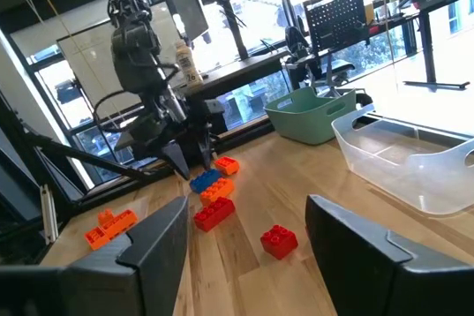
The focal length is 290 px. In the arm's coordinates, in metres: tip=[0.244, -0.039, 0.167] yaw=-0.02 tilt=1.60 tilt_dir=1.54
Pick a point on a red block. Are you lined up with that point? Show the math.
Red block: pixel (280, 244)
Spot straight below the gripper: below the picture
Gap right in the picture ~ 0.000 m
Gap up in the picture ~ 0.191 m
Picture right, in the arm's axes = (cos(yaw), sin(yaw)) = (cos(-0.02), sin(-0.02)) = (1.000, -0.020)
Picture up, in the arm's axes = (-sin(yaw), cos(yaw)) = (0.020, 1.000)
Move = gap right * picture right + gap up * picture up = 0.000 * (1.000, -0.020) + 0.191 * (0.020, 1.000) = (0.004, 0.191) m
Target = tip + move = (0.244, -0.039) + (0.004, 0.191) = (0.248, 0.152) m
Length of the move = sqrt(0.004**2 + 0.191**2) = 0.191 m
Lined up (within 0.02 m)? 0.191 >= 0.02, so no
